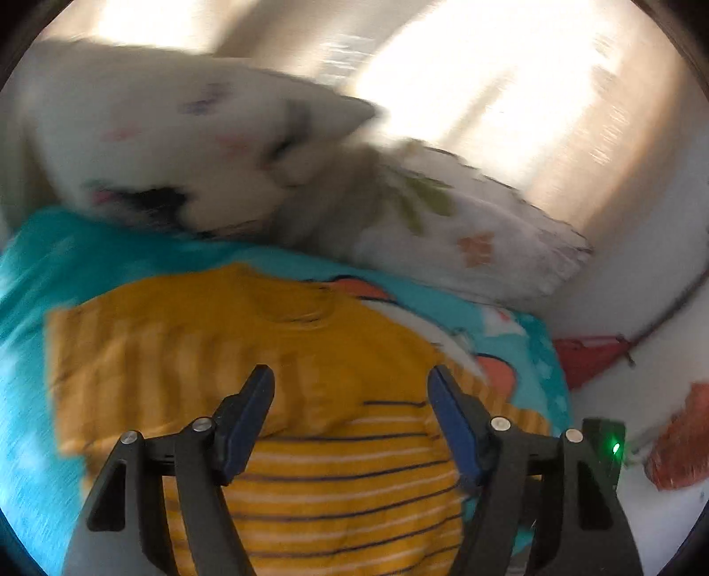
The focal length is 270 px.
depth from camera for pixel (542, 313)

65.4 centimeters

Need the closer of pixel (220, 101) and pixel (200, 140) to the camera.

Pixel (220, 101)

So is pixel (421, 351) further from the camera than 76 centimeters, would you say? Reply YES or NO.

NO

